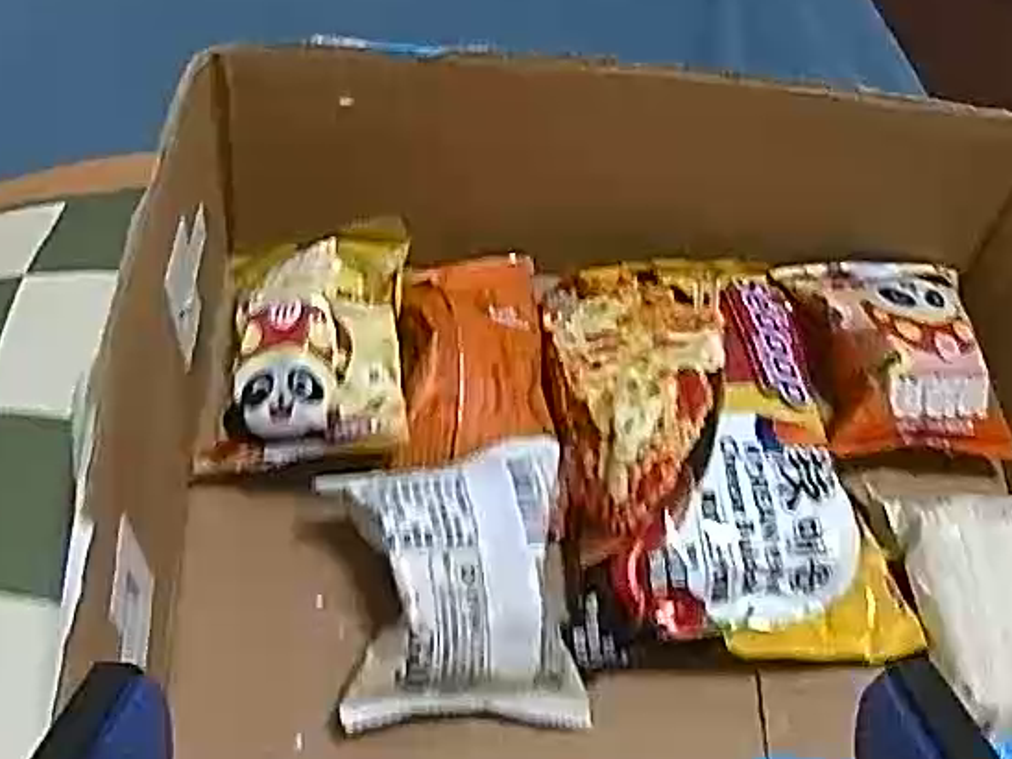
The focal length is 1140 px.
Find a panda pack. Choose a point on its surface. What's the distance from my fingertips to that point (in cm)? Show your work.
Where the fingertips would meet: pixel (503, 662), depth ≈ 13.1 cm
Panda pack: pixel (318, 361), depth ≈ 37.8 cm
Forward = object depth − fingertip depth = 37.8 − 13.1 = 24.7 cm
Right of the fingertips ≈ -6.3 cm
Down from the fingertips ≈ -3.7 cm
Straight-line distance = √(forward² + right² + down²) = √(24.7² + (-6.3)² + (-3.7)²) = 25.8 cm
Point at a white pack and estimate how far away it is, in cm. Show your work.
Position in the image: (475, 588)
Opposite edges: (458, 462), (464, 717)
Size in pixels = √((464 − 458)² + (717 − 462)²) = 255 px
Real size ≈ 8.2 cm
Depth = focal length × real size / size in pixels = 1140 × 8.2 / 255 = 36.7 cm
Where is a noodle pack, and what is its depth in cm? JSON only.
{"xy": [734, 495], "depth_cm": 38.0}
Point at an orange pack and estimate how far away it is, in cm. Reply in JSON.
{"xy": [475, 348], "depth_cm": 40.3}
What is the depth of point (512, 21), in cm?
111.0
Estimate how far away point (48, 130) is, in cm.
100.9
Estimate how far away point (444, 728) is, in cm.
35.6
